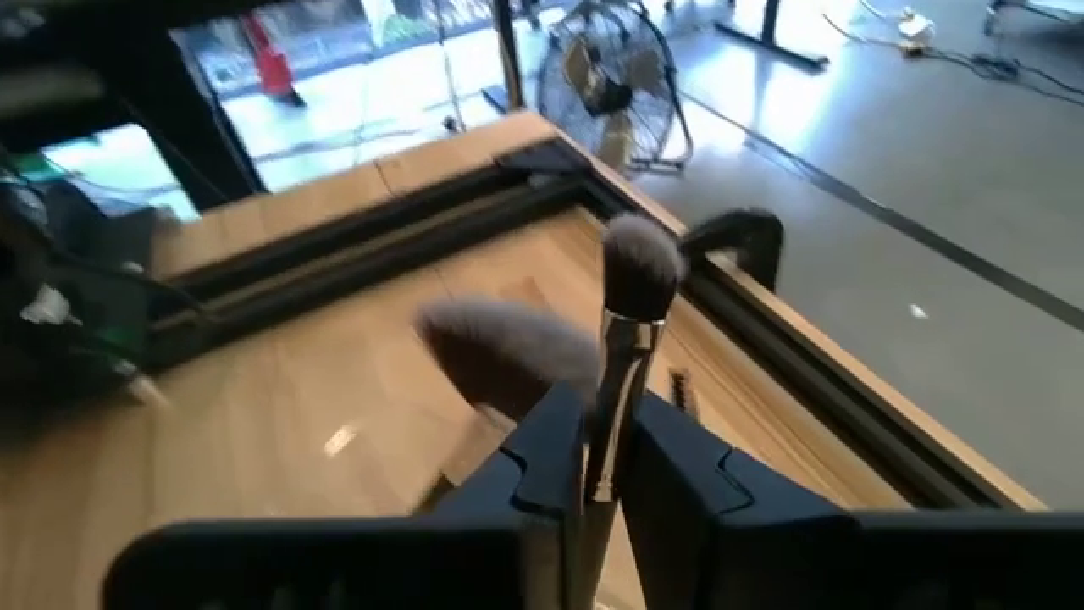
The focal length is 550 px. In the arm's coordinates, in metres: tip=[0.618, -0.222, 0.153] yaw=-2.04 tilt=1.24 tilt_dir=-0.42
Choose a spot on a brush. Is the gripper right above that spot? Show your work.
Brush: pixel (625, 346)
Spot straight below the gripper: below the picture
Error right in the picture ≈ 0.004 m
Error up in the picture ≈ -0.012 m, after correcting for the viewing angle (in raw pixels, the point is above the landing spot)
Picture right, in the arm's axes = (cos(yaw), sin(yaw)) = (cos(-2.04), sin(-2.04)) = (-0.452, -0.892)
Picture up, in the arm's axes = (-sin(yaw), cos(yaw)) = (0.892, -0.452)
Move = error right × picture right + error up × picture up = 0.004 × (-0.452, -0.892) + (-0.012) × (0.892, -0.452) = (-0.013, 0.002) m
New position = tip + move = (0.618, -0.222) + (-0.013, 0.002) = (0.605, -0.220) m
Distance to move = √((-0.013)² + 0.002²) = 0.013 m
Lined up (within 0.02 m)? 0.013 < 0.02, so yes
